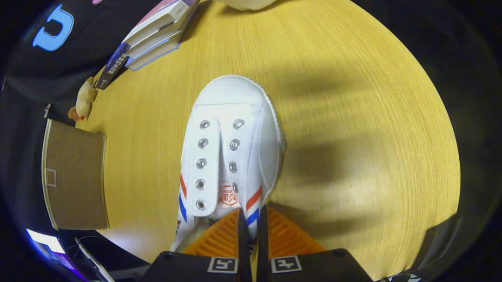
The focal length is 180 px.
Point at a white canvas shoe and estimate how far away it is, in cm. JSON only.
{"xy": [234, 146], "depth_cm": 14.1}
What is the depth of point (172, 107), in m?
0.244
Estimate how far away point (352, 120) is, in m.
0.147
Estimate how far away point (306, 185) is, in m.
0.147
